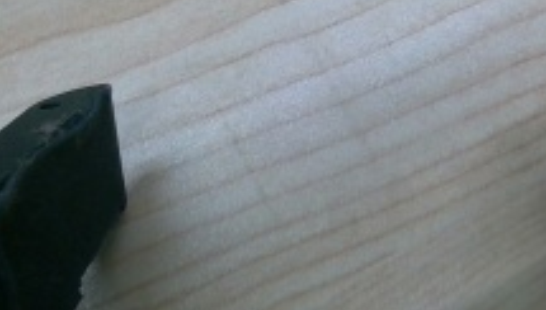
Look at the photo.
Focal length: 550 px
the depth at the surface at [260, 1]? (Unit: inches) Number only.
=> 4.6
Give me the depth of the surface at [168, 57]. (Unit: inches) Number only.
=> 4.5
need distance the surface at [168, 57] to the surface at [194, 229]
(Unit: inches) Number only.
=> 1.4
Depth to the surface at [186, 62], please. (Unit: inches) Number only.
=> 4.4
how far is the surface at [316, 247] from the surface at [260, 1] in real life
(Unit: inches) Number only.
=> 2.1
